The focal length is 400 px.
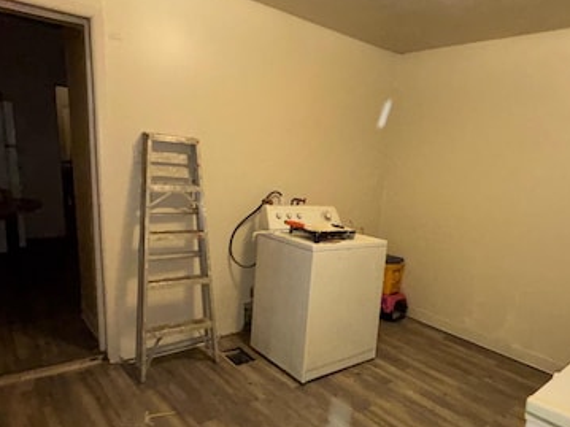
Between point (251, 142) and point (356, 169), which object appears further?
point (356, 169)

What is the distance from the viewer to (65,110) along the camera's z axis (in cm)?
553

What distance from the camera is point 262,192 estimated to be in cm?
311

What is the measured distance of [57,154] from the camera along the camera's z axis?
220 inches

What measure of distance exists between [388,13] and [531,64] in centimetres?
109

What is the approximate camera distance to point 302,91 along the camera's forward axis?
10.5ft

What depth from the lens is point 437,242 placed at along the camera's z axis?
3.34m

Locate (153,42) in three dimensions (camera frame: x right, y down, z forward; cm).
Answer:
(-75, -100, 258)

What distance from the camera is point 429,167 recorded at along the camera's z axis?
135 inches

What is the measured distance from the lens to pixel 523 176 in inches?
108

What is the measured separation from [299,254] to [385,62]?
2201mm

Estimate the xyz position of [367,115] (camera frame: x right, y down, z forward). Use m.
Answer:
(0.79, -0.89, 3.63)

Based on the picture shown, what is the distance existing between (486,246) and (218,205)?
210cm

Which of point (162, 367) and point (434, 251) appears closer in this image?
point (162, 367)

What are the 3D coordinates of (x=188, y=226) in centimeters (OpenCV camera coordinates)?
(-63, 10, 283)

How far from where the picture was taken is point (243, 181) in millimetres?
3019

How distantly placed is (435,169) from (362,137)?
2.38 ft

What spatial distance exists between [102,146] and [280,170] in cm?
123

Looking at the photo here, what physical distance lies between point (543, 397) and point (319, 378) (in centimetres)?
177

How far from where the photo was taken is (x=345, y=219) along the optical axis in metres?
3.65

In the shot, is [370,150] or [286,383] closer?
[286,383]

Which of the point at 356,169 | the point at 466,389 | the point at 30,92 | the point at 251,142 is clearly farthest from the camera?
the point at 30,92

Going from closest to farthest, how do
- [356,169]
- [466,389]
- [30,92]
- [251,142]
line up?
[466,389] < [251,142] < [356,169] < [30,92]
